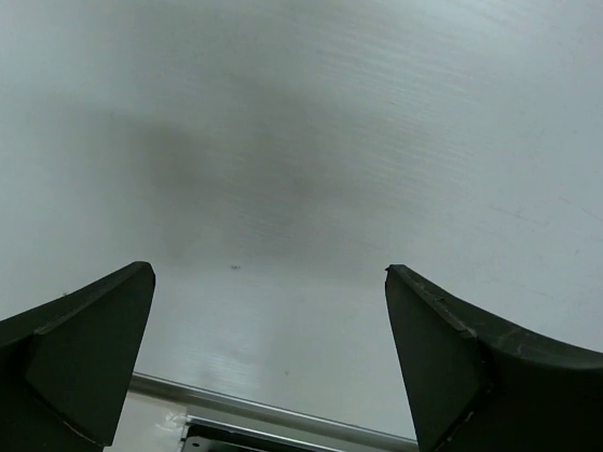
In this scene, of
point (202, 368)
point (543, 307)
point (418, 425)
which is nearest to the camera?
point (418, 425)

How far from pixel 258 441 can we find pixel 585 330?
265 millimetres

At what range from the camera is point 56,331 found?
87 millimetres

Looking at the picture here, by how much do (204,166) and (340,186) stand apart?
69mm

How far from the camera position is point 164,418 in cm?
34.6

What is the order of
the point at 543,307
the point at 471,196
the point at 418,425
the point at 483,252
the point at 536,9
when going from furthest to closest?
1. the point at 543,307
2. the point at 483,252
3. the point at 471,196
4. the point at 536,9
5. the point at 418,425

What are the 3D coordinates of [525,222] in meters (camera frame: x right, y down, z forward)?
(0.116, -0.002, 0.223)

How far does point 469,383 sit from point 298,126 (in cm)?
14.2

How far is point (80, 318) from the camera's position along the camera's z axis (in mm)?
97

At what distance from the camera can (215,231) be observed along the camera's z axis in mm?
236

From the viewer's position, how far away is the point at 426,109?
190 millimetres

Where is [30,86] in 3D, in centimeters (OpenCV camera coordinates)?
(-12.7, -6.6, 19.1)

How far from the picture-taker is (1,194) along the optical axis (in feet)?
0.749

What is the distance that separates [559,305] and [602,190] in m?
0.079

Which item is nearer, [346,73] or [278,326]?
[346,73]

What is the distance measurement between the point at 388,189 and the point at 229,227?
0.289 feet

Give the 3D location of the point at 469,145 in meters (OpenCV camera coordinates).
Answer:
(0.078, -0.037, 0.199)

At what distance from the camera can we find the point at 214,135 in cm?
20.2

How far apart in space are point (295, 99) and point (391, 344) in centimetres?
17.6

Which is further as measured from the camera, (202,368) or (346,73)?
(202,368)

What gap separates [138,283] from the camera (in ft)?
0.445

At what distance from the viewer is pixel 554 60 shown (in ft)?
0.576

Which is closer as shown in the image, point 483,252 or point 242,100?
point 242,100
